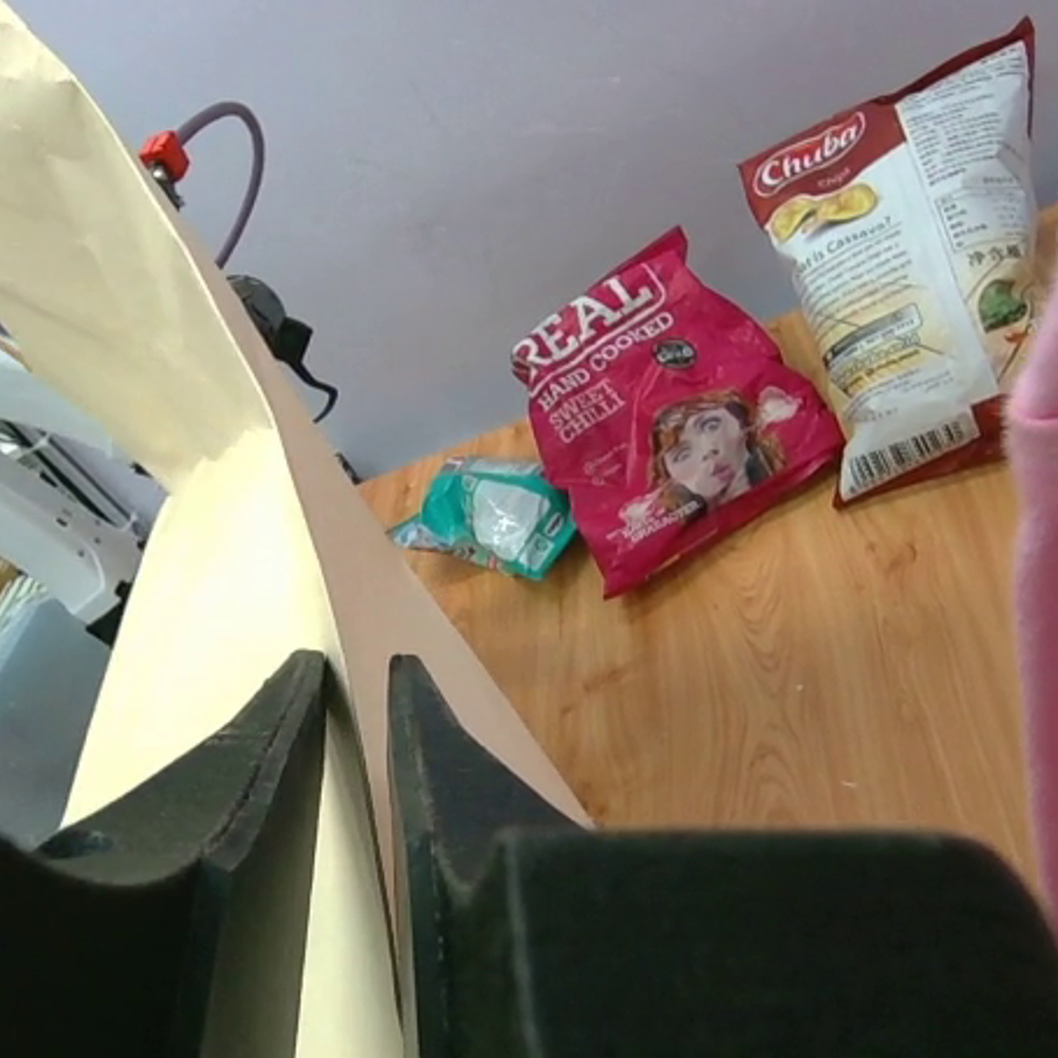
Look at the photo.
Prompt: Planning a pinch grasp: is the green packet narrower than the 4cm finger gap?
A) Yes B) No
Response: B

